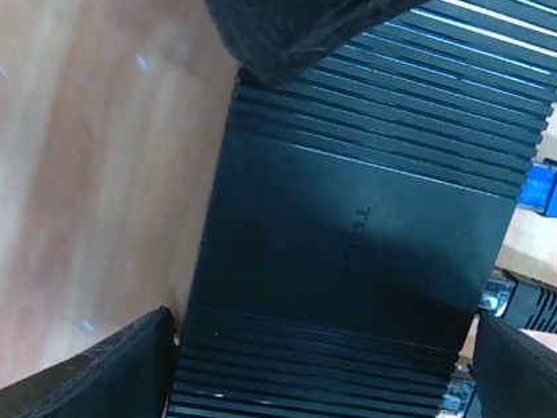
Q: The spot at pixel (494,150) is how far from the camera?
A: ~12.2 centimeters.
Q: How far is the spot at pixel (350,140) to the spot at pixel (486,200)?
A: ~3.3 centimeters.
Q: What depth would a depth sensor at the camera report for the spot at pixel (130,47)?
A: ~13.6 centimeters.
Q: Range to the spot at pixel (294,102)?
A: ~11.8 centimeters.
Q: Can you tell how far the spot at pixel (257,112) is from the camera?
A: ~11.8 centimeters.
